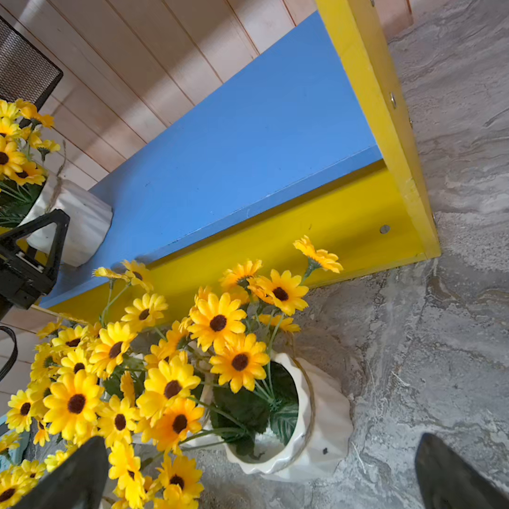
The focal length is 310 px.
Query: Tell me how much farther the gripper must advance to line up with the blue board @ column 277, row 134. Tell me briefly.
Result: 22.6 centimeters or so.
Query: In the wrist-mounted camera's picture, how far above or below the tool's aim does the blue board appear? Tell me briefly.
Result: A correction of 6.8 centimeters up.
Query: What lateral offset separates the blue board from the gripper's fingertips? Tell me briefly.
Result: 0.9 centimeters to the right, roughly.
